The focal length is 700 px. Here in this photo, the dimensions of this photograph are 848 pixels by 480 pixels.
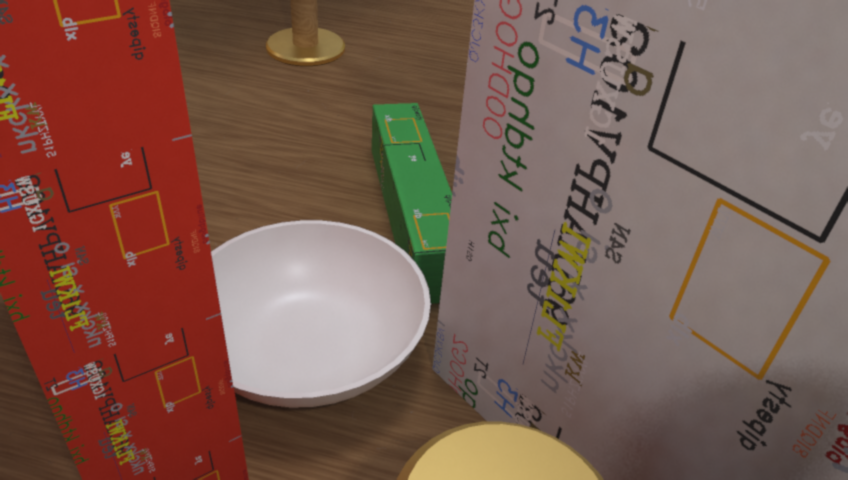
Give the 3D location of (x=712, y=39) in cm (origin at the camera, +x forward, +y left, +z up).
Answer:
(19.8, -8.1, 5.6)

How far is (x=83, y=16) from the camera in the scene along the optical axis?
16.2 centimetres

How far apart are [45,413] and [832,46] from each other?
0.37m

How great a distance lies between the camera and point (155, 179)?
19.7cm

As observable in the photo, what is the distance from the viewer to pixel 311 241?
433mm

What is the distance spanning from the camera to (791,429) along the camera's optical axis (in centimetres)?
22.7

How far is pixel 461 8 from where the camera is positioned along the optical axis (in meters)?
0.81

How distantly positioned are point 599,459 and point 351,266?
19.0 centimetres

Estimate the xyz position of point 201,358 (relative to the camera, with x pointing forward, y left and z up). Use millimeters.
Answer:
(247, 78, -42)

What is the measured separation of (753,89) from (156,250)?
17.7 cm

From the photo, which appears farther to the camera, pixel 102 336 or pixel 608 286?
pixel 608 286

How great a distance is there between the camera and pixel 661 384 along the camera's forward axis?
264 mm

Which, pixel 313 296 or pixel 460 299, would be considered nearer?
pixel 460 299

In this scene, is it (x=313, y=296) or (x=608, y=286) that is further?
(x=313, y=296)

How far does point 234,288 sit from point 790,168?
30.8cm

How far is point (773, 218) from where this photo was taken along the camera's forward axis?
0.20 meters

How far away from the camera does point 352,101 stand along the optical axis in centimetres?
62.9
